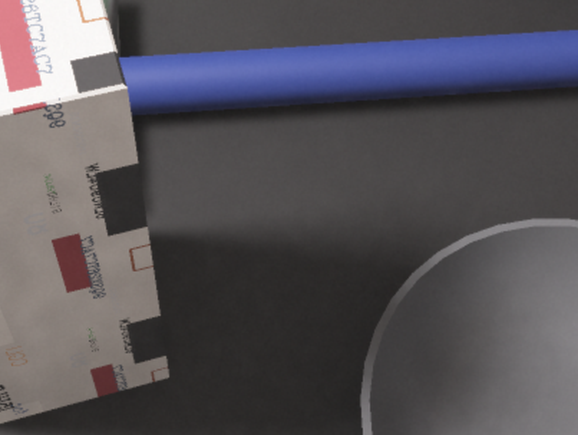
| range delta the point at 572,38 minus the point at 125,191 | 17.4 centimeters |
| the point at 3,339 vs the hammer at 469,62 farther | The hammer at 469,62 |
| distant one of the point at 95,2, the point at 207,78 | The point at 207,78 |
| the point at 202,320 depth estimate | 43.1 centimeters |
